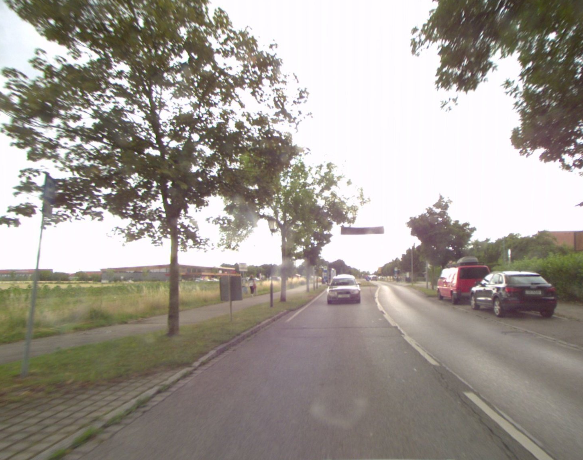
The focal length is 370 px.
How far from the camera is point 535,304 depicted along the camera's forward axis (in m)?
10.8

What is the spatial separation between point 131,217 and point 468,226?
2083 cm

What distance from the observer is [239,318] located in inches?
534

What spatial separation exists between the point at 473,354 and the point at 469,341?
5.11 feet

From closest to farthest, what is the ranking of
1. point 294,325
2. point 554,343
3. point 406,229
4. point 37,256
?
point 37,256 → point 554,343 → point 294,325 → point 406,229

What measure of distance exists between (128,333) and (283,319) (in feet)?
16.7

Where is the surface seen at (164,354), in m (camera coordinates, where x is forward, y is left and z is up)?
(7.21, 2.48, -2.46)

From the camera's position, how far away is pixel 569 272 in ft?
50.4

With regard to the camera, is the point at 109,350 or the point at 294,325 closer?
the point at 109,350

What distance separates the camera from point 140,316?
48.7ft

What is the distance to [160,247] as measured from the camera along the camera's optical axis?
1064cm

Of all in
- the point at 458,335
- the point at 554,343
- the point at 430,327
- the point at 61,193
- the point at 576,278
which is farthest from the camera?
the point at 576,278

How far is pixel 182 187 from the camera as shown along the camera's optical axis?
7479 millimetres

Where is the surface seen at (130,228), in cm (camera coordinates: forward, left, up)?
(955, 393, -3)

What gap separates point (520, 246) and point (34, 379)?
37.3 meters

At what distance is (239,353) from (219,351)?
1.71ft

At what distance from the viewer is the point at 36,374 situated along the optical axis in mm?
5941

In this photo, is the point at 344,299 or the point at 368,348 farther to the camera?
the point at 344,299

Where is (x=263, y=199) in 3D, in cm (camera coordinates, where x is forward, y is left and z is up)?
(1009, 71, 78)

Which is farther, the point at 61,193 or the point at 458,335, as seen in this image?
the point at 458,335

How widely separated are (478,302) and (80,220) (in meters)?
13.3

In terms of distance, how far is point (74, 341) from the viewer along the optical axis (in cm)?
993

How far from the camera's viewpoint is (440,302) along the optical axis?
1961cm
